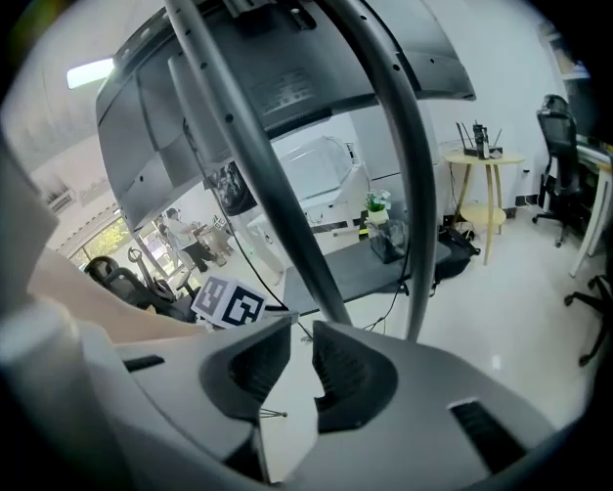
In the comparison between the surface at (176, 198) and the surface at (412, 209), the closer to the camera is the surface at (412, 209).
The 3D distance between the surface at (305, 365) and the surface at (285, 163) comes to 115 cm.
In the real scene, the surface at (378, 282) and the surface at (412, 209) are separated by 19 cm, point to point.
